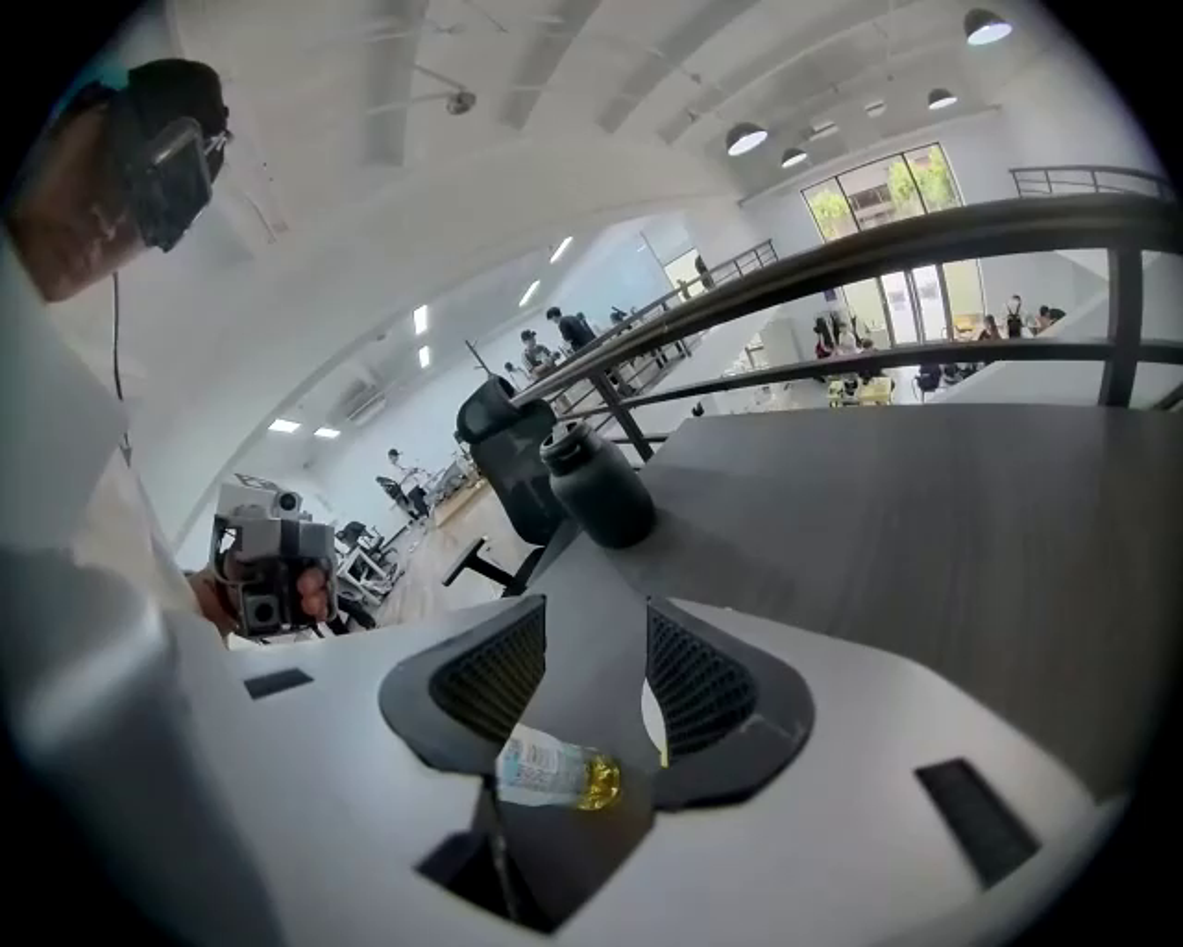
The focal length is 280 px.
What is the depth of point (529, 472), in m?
1.038
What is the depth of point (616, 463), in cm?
44.3
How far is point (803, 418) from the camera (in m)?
0.457
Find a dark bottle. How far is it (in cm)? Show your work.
Position in the image: (597, 489)
Edges: (564, 507), (626, 461)
Size in the image = sqrt((626 - 564)**2 + (507 - 461)**2) = 77 px
Physical size ~ 12.5 cm
Distance from the camera = focal length * physical size / size in the image = 280 * 12.5 / 77 = 45.5 cm
